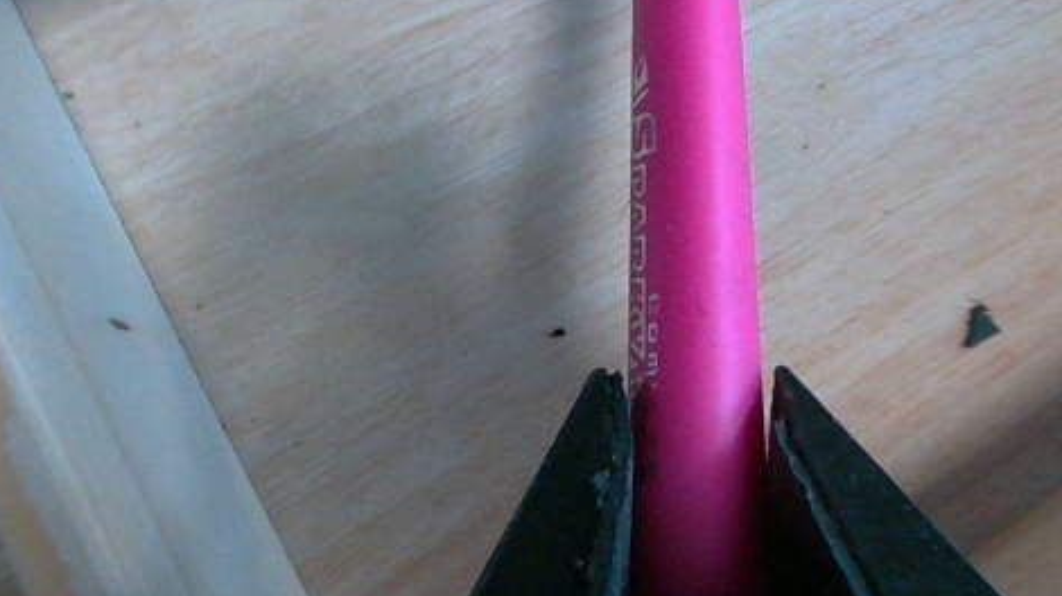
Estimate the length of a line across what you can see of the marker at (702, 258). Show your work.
Actual size: about 1.5 cm
Edge pixels: (631, 258), (755, 258)
Apparent size = 755 - 631 = 124 px
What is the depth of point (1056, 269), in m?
0.197
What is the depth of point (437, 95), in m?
0.196
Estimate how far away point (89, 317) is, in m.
0.140
